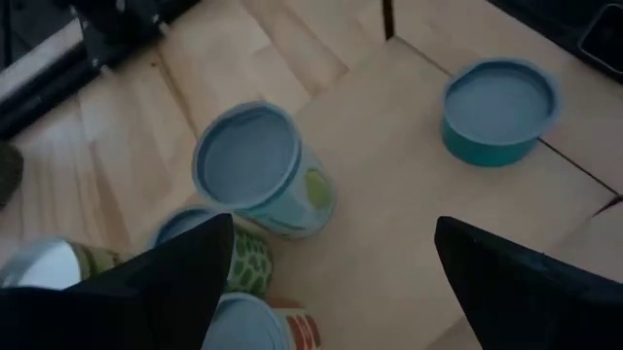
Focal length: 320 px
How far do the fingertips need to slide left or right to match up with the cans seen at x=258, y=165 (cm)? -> left 4.3 centimetres
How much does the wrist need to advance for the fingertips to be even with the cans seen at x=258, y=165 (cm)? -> approximately 8.0 centimetres
